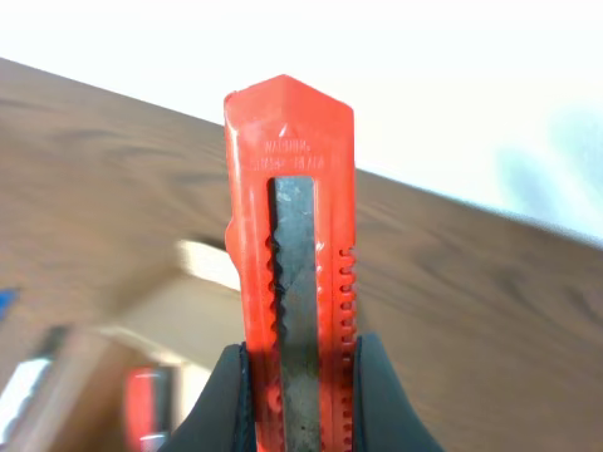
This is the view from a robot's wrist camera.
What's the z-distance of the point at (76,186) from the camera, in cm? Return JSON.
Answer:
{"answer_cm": 56.8}
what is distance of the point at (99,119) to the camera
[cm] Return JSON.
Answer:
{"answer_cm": 60.9}
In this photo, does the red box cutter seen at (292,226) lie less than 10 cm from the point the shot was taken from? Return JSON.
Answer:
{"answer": true}
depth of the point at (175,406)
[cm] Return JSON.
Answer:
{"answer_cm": 44.5}
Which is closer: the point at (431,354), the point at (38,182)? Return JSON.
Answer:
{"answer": "point at (431,354)"}
